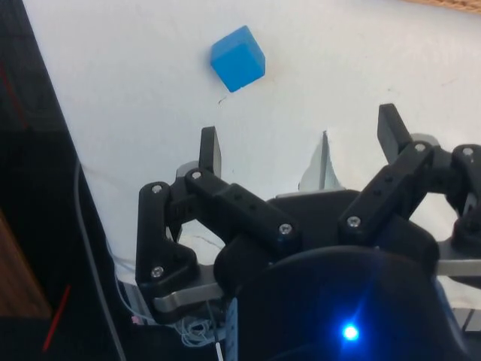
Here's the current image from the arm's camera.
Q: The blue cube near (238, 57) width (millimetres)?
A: 66
